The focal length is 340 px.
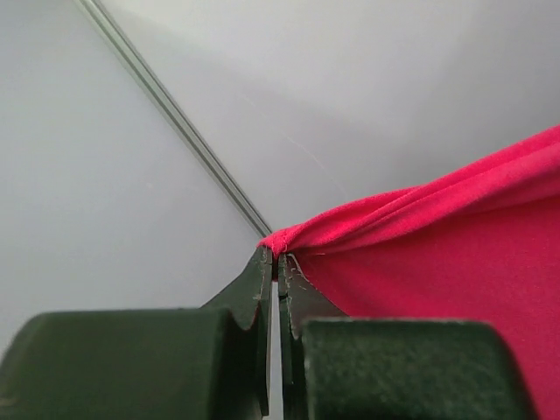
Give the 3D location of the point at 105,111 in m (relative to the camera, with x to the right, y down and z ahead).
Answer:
(-0.319, -0.184, 0.614)

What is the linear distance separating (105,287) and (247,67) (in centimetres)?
48.7

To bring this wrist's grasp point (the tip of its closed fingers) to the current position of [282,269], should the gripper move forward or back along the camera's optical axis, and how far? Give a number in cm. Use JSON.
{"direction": "back", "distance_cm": 3.2}

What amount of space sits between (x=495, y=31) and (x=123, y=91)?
0.72 m

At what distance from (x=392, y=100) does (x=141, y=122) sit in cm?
51.4

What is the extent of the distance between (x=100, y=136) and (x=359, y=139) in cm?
52.3

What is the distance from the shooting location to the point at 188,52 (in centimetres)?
67.0

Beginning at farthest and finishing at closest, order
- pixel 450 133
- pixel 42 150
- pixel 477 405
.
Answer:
pixel 450 133 > pixel 42 150 > pixel 477 405

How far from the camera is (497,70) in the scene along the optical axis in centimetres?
68.2

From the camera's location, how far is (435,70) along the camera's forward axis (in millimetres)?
684

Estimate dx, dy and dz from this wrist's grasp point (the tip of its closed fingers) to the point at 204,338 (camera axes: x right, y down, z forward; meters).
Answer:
(-0.006, -0.007, -0.116)

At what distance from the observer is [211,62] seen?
0.68 metres

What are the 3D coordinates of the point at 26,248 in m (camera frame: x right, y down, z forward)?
(-0.380, 0.052, 0.503)

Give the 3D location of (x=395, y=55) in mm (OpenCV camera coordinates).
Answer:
(227, -312, 669)

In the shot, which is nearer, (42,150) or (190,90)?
(42,150)

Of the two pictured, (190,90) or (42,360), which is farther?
(190,90)

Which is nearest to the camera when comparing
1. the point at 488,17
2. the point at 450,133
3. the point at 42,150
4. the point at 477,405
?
the point at 477,405

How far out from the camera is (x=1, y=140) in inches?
19.69

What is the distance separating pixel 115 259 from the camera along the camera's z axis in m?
0.57

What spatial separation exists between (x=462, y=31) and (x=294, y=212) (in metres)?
0.52

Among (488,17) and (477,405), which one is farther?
(488,17)

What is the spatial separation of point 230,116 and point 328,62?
0.760 ft

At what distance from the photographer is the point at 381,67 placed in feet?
2.24

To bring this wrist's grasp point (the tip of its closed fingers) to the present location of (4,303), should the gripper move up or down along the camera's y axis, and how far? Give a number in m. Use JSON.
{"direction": "down", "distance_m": 0.109}

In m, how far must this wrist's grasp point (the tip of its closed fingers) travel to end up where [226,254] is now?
0.60

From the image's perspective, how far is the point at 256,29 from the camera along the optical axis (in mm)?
647

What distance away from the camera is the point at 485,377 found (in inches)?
1.19
